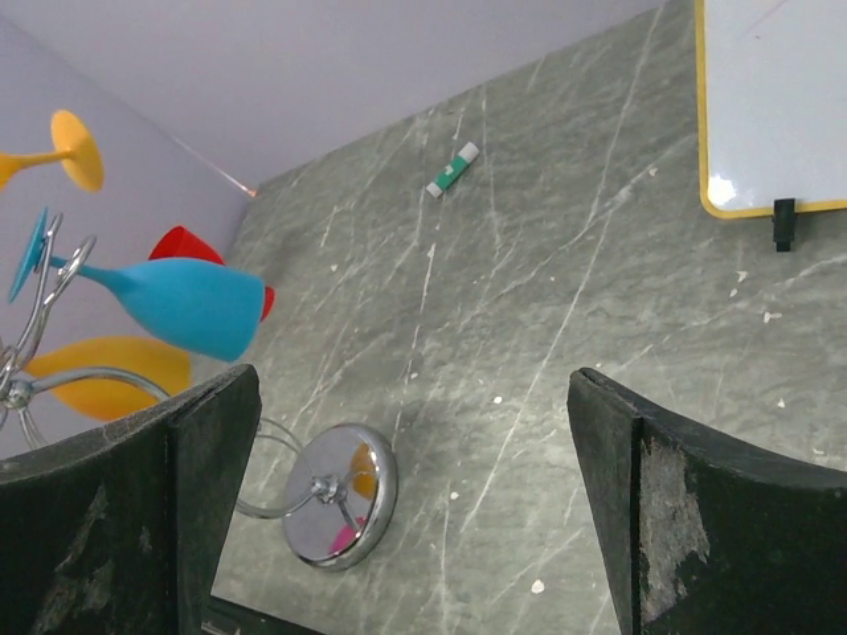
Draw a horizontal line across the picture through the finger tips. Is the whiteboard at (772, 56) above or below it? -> above
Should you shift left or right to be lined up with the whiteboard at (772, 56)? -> right
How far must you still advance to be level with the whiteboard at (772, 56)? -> 0.302 meters
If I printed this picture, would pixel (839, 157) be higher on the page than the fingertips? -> yes
